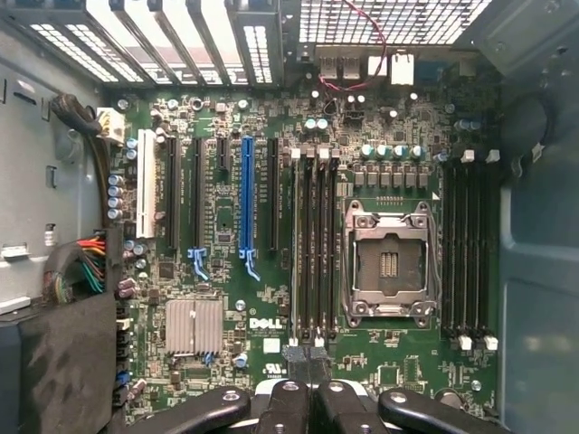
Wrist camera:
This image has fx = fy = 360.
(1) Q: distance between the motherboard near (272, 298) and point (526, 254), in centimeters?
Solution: 19.7 centimeters
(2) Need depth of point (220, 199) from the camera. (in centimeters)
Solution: 29.5 centimeters
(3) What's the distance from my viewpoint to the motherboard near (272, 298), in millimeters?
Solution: 294 millimeters
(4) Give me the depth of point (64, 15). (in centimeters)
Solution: 19.2 centimeters
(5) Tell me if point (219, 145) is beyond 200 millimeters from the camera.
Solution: yes
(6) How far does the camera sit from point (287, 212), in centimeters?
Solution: 29.5 centimeters
